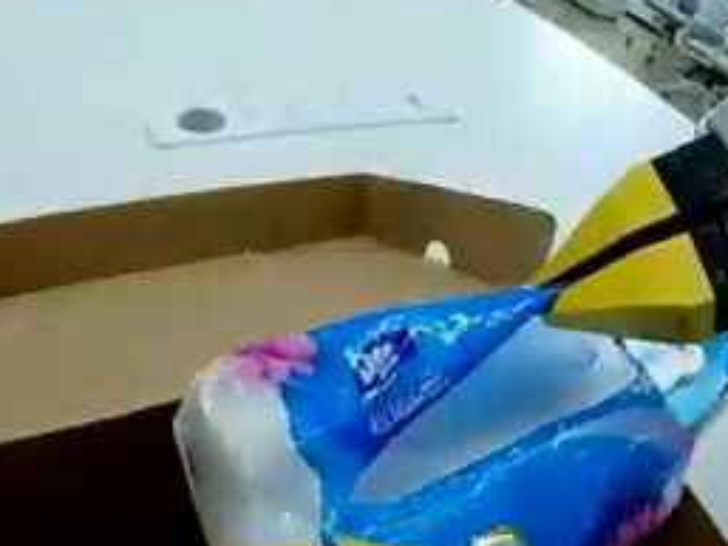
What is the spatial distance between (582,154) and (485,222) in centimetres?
34.9

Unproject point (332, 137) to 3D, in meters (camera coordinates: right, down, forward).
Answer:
(-0.025, -0.113, 0.491)

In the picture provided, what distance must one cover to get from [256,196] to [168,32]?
368 mm

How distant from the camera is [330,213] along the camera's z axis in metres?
0.37

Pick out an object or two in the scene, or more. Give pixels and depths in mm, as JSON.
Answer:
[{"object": "blue tissue pack", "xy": [480, 442], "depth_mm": 138}]

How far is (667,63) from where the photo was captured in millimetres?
3617

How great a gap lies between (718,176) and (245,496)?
14.5 centimetres

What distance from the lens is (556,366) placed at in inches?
5.94

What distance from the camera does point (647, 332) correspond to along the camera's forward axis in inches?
5.47

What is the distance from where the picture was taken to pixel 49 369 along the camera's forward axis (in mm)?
201

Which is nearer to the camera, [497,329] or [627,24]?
[497,329]

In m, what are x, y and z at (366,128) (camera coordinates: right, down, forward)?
(0.003, -0.126, 0.515)

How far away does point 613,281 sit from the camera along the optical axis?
0.14 meters

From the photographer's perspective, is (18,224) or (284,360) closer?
(284,360)

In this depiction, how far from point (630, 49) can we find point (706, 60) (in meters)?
0.77

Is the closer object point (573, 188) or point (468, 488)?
point (468, 488)

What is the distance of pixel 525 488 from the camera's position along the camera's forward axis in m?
0.13

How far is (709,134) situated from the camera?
0.483 ft
